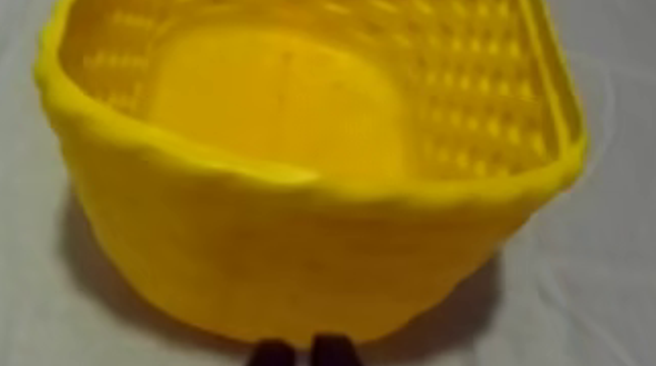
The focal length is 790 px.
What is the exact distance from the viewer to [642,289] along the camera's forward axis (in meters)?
0.360

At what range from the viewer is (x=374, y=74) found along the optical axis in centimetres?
41.8

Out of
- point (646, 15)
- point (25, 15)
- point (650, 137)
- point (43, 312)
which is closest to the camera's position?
point (43, 312)

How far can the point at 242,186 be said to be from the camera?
20.9cm

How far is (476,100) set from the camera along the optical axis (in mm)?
346

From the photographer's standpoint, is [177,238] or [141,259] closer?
[177,238]

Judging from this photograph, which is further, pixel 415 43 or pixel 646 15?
pixel 646 15

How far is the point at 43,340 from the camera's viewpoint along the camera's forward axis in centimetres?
27.7

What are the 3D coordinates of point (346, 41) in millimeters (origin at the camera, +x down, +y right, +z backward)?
(-76, 10, -422)

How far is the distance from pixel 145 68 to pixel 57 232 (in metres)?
0.096

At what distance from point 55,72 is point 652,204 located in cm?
31.8

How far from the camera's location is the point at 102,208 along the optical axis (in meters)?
0.247

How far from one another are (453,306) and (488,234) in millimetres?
94

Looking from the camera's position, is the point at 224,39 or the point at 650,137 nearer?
the point at 224,39

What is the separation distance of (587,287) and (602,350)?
35 mm

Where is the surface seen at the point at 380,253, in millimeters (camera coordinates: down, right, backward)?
(21, 16, -235)

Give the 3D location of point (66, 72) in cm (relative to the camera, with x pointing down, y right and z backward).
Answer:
(-3.6, -8.3, -24.0)

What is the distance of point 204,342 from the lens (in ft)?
0.959

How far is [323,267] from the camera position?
0.241 metres

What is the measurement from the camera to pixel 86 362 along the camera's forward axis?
0.901ft

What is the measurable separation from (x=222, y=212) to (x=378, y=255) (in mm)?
49

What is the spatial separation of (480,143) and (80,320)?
7.00 inches

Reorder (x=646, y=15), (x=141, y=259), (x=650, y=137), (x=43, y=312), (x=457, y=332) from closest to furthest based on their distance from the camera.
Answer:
1. (x=141, y=259)
2. (x=43, y=312)
3. (x=457, y=332)
4. (x=650, y=137)
5. (x=646, y=15)
